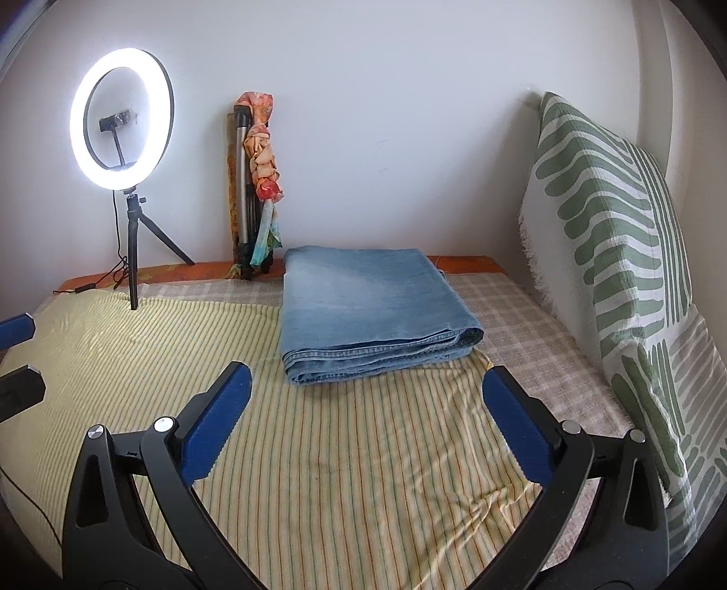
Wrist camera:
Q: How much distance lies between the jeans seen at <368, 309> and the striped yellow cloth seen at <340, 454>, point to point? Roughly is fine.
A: around 0.18 meters
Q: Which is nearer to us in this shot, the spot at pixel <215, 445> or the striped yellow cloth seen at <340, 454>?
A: the spot at pixel <215, 445>
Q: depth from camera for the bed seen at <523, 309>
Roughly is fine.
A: around 0.45 meters
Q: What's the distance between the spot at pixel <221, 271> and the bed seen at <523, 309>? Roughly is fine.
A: around 0.58 meters
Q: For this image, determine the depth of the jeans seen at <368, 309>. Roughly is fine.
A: around 0.36 meters
